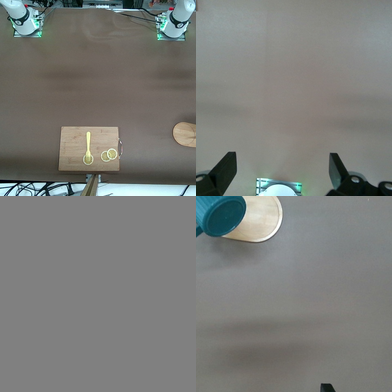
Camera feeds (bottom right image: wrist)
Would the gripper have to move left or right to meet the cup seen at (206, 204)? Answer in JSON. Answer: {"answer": "left"}
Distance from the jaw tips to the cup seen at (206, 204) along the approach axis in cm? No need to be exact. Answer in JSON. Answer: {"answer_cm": 14}
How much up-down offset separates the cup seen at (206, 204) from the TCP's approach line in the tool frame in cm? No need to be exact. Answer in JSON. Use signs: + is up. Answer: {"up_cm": 19}
